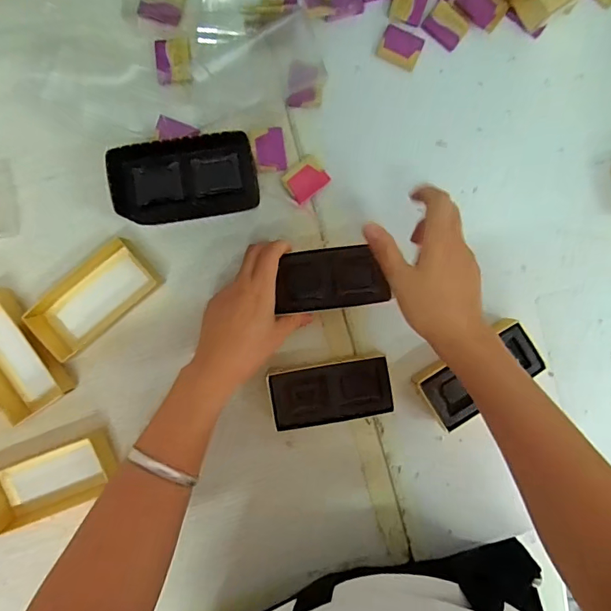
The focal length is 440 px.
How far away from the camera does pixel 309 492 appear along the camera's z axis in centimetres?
45.6

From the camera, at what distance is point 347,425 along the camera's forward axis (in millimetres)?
447

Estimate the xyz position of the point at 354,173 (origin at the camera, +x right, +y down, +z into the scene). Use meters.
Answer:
(0.047, -0.129, 0.430)

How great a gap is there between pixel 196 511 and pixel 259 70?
43.7 cm

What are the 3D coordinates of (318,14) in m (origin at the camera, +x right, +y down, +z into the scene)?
(0.012, -0.272, 0.410)

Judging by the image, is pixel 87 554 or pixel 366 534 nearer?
pixel 87 554

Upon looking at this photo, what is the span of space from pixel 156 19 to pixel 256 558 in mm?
535

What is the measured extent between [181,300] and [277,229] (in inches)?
4.63

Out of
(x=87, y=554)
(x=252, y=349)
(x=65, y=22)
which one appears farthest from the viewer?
(x=65, y=22)

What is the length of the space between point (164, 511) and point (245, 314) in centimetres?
15.3

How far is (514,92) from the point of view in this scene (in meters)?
0.435

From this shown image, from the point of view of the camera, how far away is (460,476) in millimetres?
453

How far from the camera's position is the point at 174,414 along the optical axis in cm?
32.9

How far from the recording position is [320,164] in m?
0.429

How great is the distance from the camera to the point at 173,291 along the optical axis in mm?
437

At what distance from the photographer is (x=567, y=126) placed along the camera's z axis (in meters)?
0.437

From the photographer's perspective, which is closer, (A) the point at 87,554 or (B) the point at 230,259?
(A) the point at 87,554

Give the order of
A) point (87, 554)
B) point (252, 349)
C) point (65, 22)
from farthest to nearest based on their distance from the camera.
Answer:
point (65, 22), point (252, 349), point (87, 554)

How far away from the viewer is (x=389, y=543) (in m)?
0.456

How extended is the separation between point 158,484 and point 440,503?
0.963 ft

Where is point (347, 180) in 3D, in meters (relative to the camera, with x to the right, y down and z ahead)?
(0.041, -0.122, 0.431)

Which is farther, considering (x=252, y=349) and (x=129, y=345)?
(x=129, y=345)

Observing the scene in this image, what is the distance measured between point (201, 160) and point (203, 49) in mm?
131
